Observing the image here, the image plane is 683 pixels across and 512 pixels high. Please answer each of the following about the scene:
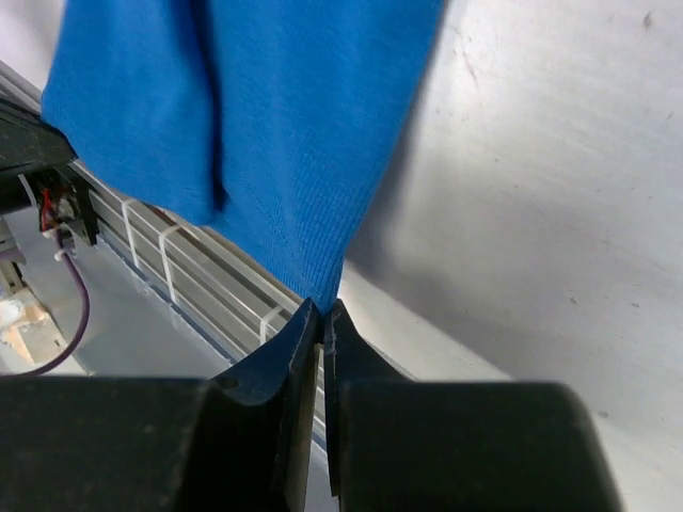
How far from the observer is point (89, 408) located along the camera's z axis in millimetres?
32

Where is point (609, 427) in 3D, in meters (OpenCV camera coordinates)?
(0.079, 0.049, 0.122)

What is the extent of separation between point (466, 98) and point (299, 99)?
51 mm

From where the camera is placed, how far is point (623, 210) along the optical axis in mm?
96

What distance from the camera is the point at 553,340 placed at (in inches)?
4.81

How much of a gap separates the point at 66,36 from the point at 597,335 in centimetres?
22.7

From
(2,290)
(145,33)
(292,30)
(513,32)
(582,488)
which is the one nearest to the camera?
(582,488)

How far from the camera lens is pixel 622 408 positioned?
11.7 centimetres

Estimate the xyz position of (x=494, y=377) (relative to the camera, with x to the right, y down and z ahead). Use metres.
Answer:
(0.052, 0.039, 0.143)

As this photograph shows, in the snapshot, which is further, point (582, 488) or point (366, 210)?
point (366, 210)

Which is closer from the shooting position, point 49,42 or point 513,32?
point 513,32

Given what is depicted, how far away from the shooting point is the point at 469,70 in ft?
0.34

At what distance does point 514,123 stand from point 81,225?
0.38 metres

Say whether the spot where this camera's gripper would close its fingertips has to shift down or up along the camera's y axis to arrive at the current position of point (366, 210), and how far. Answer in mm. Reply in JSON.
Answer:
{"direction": "up", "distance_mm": 33}

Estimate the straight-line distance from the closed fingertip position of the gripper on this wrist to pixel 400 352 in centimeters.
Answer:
4.1

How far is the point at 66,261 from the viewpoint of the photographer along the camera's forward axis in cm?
46.5

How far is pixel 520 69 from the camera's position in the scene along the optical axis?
3.82 inches

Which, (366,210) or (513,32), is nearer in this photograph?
(513,32)

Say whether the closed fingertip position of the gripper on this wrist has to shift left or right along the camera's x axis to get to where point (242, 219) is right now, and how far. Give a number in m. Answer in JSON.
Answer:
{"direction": "left", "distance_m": 0.038}

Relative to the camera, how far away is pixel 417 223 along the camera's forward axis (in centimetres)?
13.6

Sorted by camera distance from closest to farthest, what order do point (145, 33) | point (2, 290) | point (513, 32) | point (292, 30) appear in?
point (513, 32) < point (292, 30) < point (145, 33) < point (2, 290)

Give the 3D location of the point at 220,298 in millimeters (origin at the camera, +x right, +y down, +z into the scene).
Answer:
(-77, 23, 265)

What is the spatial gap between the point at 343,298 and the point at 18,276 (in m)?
0.94

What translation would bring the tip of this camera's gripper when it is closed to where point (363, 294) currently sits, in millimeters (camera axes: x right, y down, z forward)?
(15, -3, 19)

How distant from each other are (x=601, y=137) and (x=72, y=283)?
1.963 feet

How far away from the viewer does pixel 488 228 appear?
0.12 meters

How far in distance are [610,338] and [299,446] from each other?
0.09 m
